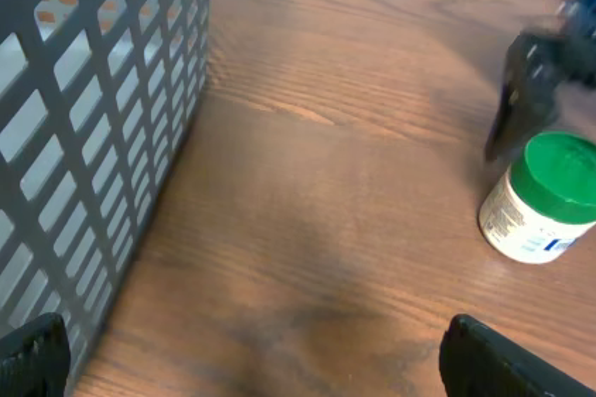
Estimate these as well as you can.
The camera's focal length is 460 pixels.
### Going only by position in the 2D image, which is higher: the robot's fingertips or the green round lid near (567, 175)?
The green round lid near (567, 175)

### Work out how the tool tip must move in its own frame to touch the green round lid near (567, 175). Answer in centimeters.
Right by 21.4 centimeters; down by 6.2 centimeters; forward by 20.7 centimeters

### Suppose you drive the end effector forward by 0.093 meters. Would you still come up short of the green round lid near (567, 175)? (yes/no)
Yes

